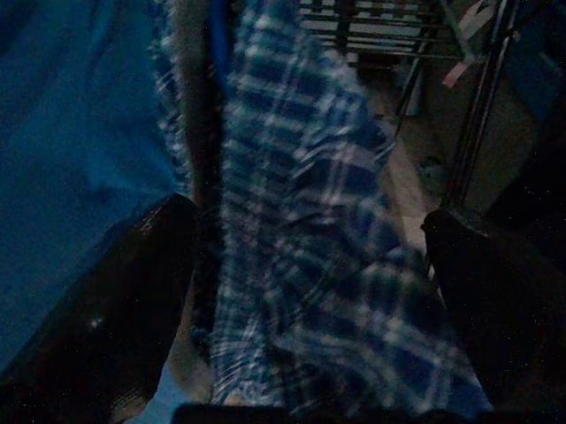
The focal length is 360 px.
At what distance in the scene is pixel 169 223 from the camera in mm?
87

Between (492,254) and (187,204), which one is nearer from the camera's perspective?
(492,254)

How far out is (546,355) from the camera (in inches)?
2.44

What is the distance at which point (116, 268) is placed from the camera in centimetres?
6.7

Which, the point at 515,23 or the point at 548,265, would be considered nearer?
the point at 548,265

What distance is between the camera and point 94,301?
6.1cm

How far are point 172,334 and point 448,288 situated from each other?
2.82 inches

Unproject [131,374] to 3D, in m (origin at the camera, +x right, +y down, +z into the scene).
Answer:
(-0.029, 0.032, 0.068)

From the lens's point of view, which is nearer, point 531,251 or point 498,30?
point 531,251

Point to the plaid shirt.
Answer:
(327, 221)

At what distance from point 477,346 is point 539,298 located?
24 mm

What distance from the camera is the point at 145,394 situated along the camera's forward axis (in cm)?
7.4

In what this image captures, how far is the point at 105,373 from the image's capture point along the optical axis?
6.1 centimetres

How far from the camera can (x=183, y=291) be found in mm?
95

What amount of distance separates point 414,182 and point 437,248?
911 millimetres

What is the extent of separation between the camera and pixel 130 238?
0.073 meters

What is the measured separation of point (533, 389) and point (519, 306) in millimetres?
14

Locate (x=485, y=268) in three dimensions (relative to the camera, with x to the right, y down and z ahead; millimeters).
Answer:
(45, 14, 78)
